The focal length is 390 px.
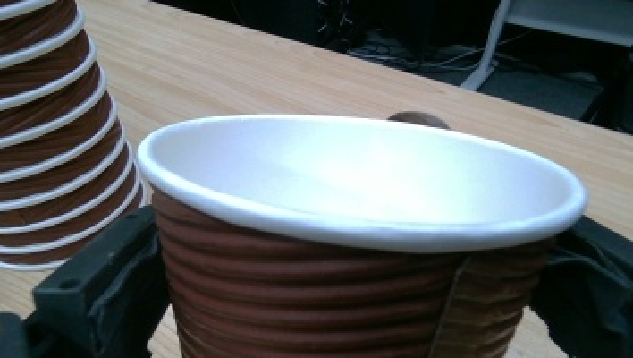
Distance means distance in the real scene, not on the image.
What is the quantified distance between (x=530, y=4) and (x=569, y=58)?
1.243ft

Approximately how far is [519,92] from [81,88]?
5.998 ft

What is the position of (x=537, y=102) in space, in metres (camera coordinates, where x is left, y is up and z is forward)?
(-0.909, 0.312, 1.615)

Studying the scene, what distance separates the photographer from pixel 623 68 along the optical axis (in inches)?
30.31

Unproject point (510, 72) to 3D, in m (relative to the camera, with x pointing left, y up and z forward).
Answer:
(-0.899, 0.492, 1.822)

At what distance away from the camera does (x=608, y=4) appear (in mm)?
1415

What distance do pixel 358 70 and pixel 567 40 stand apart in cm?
178.4

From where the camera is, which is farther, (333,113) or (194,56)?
(194,56)

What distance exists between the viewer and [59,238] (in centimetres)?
18.4

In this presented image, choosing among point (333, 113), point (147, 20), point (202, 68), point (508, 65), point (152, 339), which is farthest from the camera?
point (508, 65)

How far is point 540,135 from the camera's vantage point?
299 mm

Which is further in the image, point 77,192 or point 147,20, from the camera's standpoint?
point 147,20

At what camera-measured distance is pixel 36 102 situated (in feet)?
0.49

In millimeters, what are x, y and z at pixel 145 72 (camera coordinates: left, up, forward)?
(158, 99, 359)

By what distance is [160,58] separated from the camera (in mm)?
382

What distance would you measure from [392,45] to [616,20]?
0.95m

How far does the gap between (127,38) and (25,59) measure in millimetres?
313

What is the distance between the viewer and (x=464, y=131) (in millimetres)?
299

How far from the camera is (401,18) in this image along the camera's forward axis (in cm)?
190.0

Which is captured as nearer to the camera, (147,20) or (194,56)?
(194,56)

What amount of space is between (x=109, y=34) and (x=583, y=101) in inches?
71.58

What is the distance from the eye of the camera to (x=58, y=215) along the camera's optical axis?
0.18 m

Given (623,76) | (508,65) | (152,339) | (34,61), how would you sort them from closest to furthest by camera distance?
(34,61) → (152,339) → (623,76) → (508,65)
